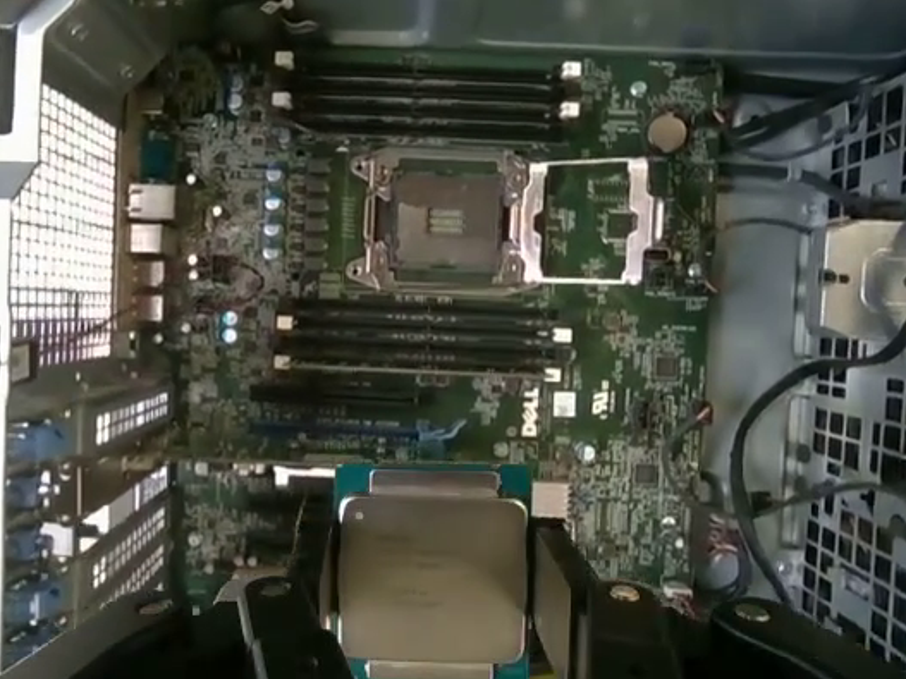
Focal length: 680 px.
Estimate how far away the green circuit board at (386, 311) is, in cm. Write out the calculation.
Physical size ≈ 28.4 cm
Edge pixels: (176, 305), (706, 322)
Size in the image = √((706 − 176)² + (322 − 305)²) = 530 px
Depth = focal length × physical size / size in the image = 680 × 28.4 / 530 = 36.4 cm
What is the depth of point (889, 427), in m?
0.310
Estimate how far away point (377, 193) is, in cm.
36.1
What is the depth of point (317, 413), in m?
0.368
